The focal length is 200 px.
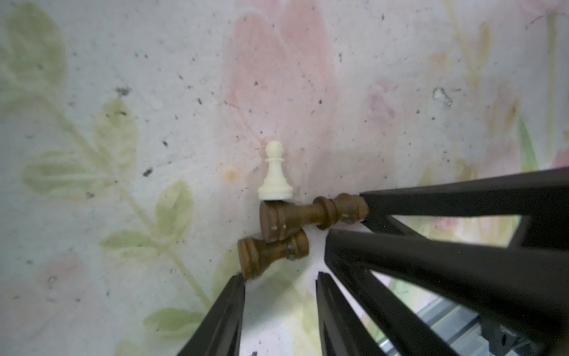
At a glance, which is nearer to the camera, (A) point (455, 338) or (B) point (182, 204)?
(B) point (182, 204)

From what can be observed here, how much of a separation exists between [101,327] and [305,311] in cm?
9.4

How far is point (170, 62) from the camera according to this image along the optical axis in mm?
77

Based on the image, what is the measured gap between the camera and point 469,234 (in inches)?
5.93

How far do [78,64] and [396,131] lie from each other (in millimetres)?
145

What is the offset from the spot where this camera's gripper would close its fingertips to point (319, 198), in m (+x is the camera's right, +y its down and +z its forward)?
(0.019, -0.039, 0.003)

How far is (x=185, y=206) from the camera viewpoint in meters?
0.085

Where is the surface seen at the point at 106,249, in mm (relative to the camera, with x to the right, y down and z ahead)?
(-69, 28, 78)

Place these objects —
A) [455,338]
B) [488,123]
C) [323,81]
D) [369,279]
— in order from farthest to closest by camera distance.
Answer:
[455,338], [488,123], [323,81], [369,279]

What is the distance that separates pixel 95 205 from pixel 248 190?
58mm

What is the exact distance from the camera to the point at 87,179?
0.073 metres

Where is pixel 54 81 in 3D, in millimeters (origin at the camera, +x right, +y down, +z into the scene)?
(-76, -29, 67)

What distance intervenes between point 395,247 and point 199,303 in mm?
87

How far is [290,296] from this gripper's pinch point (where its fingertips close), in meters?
0.018

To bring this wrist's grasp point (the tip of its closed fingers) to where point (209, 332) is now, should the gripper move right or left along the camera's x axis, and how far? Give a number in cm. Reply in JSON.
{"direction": "left", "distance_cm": 2.3}

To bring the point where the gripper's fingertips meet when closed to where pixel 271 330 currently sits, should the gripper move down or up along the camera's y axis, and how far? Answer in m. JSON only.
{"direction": "down", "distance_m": 0.028}

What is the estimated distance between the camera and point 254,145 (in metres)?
0.091

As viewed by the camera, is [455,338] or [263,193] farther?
[455,338]

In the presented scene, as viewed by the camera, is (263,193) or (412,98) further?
(412,98)

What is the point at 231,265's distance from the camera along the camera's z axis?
0.095m

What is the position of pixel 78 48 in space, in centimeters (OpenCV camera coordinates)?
(-6.9, -4.0, 6.8)

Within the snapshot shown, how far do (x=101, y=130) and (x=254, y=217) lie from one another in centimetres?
6.7

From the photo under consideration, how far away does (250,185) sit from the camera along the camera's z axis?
0.093 metres

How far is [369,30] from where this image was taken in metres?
0.101

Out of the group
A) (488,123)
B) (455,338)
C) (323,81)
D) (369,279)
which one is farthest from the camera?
(455,338)

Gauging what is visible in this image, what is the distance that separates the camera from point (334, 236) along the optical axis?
81 mm

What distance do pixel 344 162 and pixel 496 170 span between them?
0.135m
